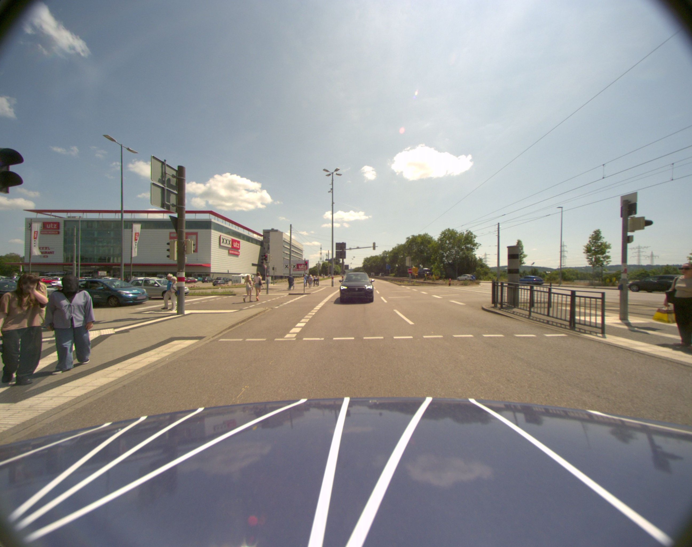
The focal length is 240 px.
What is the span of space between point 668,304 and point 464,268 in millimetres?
63385

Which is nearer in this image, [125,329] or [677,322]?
[677,322]

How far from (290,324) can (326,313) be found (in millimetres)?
2372

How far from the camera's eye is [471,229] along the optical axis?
65226 mm

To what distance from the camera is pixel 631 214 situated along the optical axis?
696 centimetres

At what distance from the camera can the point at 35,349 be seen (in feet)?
12.4

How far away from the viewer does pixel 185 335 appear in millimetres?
6813

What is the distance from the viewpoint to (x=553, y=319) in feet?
23.6

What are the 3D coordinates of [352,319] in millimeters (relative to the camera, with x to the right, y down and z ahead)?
(184, 1501, 8354)

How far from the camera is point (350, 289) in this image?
44.1 feet

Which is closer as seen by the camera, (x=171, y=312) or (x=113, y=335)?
(x=113, y=335)

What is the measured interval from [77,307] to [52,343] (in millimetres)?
624

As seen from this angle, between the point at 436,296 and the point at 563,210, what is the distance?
38158mm

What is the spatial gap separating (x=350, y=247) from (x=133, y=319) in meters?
29.2

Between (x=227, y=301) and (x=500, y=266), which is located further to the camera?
(x=500, y=266)

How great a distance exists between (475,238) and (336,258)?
49654mm

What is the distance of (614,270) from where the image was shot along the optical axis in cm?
718

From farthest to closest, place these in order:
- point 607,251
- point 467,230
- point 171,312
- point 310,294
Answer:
1. point 467,230
2. point 607,251
3. point 310,294
4. point 171,312

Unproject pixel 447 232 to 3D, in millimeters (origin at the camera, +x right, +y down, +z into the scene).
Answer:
(28819, -12587, 69848)

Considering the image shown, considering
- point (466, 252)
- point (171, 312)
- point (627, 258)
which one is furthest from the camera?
point (466, 252)

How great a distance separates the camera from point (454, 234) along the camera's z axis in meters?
66.6

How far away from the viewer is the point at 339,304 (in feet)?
44.0

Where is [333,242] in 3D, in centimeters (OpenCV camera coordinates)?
(-171, -412, 3003)
